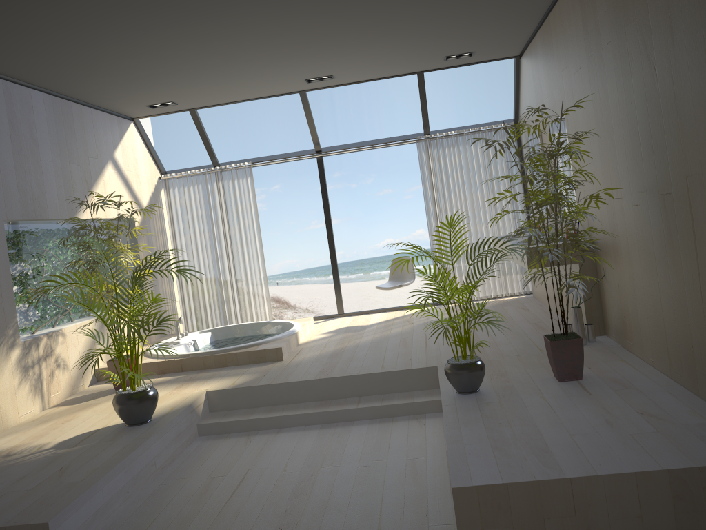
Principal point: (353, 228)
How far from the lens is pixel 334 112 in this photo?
17.9 meters

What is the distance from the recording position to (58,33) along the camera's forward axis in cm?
427

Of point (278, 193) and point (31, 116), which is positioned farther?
point (278, 193)

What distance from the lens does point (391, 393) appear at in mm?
4675

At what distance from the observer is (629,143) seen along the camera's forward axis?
3.76 metres

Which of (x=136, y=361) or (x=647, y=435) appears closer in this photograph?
(x=647, y=435)

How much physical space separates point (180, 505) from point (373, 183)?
14901 millimetres

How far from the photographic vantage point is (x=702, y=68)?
2733mm

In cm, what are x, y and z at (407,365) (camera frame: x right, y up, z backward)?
(43, -107, -478)

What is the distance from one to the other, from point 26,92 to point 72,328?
6.92ft

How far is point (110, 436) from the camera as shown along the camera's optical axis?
157 inches

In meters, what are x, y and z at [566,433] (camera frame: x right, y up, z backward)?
(1.05, -1.00, -3.00)

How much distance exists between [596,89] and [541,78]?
5.55 feet

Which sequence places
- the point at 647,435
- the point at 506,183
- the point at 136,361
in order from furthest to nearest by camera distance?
the point at 506,183 > the point at 136,361 > the point at 647,435

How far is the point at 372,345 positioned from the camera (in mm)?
5733

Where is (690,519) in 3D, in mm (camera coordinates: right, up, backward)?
(1367, -1180, -2472)

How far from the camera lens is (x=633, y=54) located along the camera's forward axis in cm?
350

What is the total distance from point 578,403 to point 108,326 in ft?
9.86

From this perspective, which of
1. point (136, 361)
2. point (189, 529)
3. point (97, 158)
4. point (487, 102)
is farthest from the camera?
point (487, 102)

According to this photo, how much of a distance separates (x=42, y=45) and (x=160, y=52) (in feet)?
2.87

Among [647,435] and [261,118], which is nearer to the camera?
[647,435]

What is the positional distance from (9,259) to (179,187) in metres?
3.08

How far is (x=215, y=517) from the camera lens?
319 cm
